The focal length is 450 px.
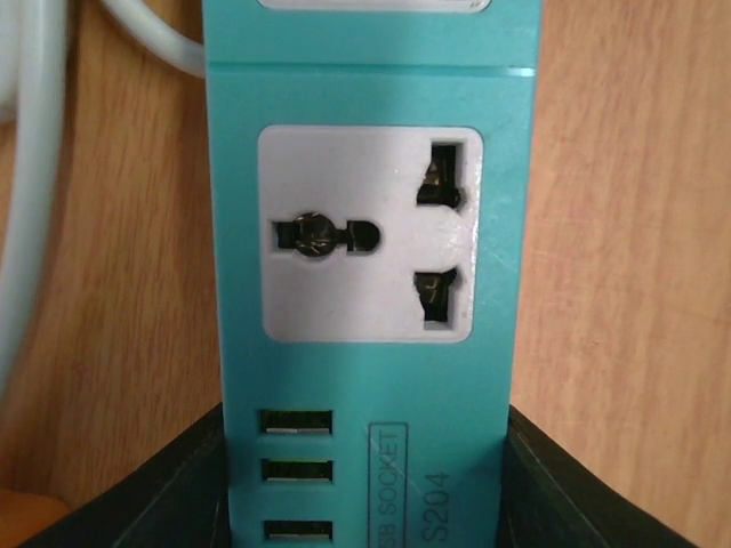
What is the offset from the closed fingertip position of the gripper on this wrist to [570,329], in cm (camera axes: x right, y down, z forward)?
(5.2, -1.9, 1.7)

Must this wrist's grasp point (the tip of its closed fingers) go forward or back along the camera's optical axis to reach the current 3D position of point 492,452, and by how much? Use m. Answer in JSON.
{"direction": "back", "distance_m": 0.017}

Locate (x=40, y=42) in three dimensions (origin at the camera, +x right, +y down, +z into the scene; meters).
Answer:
(-0.069, -0.049, 0.095)

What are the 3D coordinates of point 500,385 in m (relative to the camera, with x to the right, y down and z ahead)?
(0.024, 0.020, 0.077)

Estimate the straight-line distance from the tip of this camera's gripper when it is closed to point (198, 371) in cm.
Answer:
4.6

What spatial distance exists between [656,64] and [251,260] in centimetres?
10.8

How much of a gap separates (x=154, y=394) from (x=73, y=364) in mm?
22

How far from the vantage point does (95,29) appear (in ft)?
0.36

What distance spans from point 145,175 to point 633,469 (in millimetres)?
145

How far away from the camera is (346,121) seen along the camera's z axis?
69 mm

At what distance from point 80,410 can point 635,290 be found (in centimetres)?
14.4

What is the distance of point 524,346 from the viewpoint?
0.368ft

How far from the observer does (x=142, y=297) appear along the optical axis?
112mm

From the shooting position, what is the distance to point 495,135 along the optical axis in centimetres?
7.0

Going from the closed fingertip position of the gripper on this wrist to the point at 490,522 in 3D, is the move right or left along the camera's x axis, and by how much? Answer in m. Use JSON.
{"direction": "right", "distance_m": 0.023}

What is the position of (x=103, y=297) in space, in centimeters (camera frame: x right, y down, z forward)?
(-6.5, 0.7, 11.2)

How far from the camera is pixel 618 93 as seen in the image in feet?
0.36

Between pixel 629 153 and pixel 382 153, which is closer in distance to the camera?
pixel 382 153

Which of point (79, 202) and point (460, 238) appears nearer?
point (460, 238)

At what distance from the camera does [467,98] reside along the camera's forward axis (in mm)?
69

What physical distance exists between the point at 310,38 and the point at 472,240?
0.131 ft

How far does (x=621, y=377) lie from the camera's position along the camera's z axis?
113mm

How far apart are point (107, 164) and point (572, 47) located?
0.12 meters

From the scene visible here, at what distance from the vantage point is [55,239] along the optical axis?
0.366 feet

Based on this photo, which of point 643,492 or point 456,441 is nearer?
point 456,441
